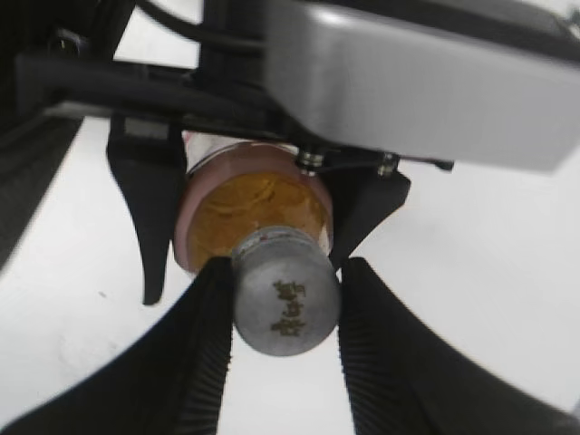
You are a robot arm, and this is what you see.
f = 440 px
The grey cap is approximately 2.5 centimetres in width.
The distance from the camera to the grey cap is 10.6 centimetres.
